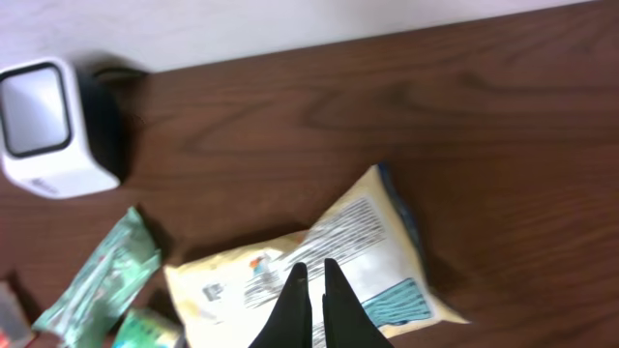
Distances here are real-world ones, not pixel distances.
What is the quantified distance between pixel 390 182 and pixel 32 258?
14.67 inches

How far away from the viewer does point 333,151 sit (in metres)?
0.312

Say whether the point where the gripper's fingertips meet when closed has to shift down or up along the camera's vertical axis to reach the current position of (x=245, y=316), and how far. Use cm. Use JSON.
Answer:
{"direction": "down", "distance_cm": 6.8}

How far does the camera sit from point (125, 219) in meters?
0.306

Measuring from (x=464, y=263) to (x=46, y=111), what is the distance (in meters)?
0.396

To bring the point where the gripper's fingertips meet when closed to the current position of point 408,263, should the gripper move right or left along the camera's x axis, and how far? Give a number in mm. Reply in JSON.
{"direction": "right", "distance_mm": 72}

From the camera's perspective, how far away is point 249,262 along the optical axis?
24.0cm

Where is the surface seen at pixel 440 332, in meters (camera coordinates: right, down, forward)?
(0.107, 0.127, 0.248)

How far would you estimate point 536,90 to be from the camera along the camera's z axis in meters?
0.301

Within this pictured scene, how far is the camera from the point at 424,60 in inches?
12.96

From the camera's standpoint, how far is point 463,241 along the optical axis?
26.8 centimetres

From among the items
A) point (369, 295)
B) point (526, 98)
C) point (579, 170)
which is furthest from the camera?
point (526, 98)

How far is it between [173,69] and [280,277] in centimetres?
28.5

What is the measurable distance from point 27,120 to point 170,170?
0.132 meters

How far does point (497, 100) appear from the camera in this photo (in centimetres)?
30.4

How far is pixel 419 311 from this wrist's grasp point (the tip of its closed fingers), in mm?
155

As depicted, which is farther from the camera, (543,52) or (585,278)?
(543,52)

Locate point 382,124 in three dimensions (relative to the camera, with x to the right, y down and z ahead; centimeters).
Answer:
(7.6, -4.8, 31.3)

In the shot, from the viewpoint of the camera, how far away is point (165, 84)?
0.369 metres

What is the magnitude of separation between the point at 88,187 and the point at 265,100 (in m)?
0.204

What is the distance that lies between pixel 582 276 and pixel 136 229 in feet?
1.263

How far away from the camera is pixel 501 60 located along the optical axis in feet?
1.038

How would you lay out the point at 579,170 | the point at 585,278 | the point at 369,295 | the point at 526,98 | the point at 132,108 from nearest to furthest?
the point at 369,295, the point at 585,278, the point at 579,170, the point at 526,98, the point at 132,108

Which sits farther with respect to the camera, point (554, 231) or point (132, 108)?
point (132, 108)

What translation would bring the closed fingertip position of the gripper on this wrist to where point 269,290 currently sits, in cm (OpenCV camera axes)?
(-2.7, 5.1, 13.3)

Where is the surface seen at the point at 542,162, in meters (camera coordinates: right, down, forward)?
(0.211, -0.009, 0.279)

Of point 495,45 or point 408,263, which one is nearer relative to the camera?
point 408,263
